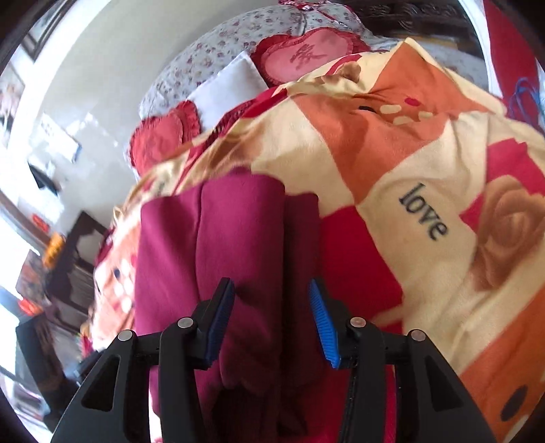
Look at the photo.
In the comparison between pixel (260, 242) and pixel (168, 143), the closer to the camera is pixel (260, 242).
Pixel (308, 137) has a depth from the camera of 22.5 centimetres.
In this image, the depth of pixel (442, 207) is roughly 12.9 centimetres.
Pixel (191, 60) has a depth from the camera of 62.2 centimetres.
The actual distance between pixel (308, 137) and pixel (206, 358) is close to 23.2 centimetres.
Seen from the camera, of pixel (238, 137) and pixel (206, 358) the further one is pixel (238, 137).
